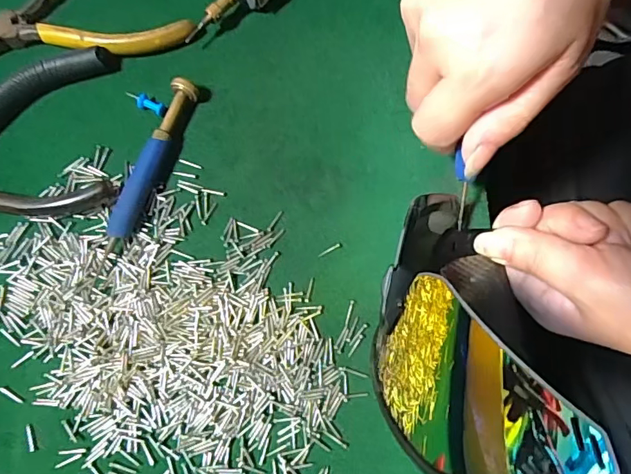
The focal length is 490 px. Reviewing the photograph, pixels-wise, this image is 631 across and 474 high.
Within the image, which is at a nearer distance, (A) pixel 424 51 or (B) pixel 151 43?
(A) pixel 424 51

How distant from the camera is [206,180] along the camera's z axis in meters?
0.248

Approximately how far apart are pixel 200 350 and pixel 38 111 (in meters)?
0.154

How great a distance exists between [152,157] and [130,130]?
0.089 feet

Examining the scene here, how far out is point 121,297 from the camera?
22.9cm

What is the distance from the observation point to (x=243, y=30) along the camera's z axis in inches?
10.71

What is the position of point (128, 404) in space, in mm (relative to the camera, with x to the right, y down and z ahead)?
(-83, 74, 217)

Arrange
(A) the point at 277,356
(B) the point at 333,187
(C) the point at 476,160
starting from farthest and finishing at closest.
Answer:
(B) the point at 333,187, (A) the point at 277,356, (C) the point at 476,160

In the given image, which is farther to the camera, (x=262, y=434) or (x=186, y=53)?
(x=186, y=53)

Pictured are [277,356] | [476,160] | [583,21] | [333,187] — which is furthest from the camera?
[333,187]

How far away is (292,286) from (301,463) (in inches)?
3.07

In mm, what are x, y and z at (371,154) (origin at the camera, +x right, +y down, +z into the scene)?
(29, -43, 256)

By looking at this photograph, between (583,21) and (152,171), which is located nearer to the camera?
(583,21)

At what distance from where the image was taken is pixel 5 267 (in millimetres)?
232

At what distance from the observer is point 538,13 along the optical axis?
6.33 inches

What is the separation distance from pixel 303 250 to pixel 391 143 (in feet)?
0.244

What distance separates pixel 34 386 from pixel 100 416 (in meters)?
0.034

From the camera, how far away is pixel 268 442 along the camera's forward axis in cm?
21.7

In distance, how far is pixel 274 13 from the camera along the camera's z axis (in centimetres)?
27.6

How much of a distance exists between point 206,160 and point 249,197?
30 mm

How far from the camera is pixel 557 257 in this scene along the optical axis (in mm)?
212

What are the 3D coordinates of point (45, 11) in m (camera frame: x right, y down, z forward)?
(-0.147, -0.123, 0.267)

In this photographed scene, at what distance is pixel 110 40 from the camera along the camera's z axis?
0.841 feet
